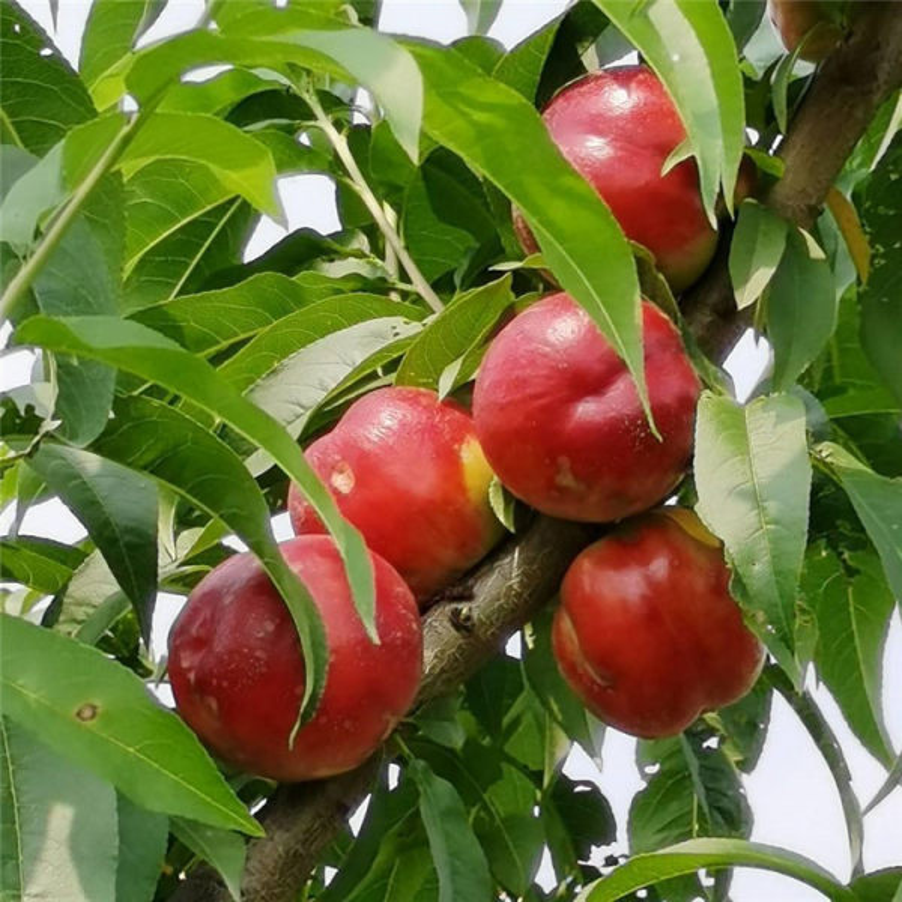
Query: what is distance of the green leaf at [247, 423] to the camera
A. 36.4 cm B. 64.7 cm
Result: B
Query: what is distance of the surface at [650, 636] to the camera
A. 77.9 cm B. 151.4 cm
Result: A
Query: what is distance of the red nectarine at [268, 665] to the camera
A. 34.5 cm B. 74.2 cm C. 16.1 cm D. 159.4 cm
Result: B
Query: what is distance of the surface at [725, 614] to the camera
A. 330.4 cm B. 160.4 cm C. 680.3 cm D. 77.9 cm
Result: D
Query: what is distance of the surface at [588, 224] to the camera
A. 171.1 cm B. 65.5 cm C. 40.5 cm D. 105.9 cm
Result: B
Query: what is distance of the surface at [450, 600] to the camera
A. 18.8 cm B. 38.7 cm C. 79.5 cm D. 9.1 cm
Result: C
